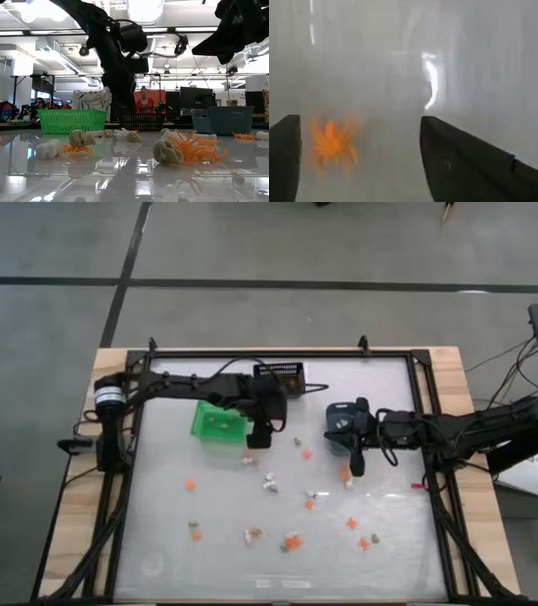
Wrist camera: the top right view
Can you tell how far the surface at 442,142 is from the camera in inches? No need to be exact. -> 4in.
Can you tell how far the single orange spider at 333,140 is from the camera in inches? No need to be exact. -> 6in.
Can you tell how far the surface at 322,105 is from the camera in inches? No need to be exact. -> 6in.
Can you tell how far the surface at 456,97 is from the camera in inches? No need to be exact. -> 7in.
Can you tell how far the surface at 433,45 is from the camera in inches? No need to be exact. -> 6in.
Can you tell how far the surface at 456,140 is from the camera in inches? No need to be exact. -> 4in.
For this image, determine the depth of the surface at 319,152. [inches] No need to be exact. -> 6in.
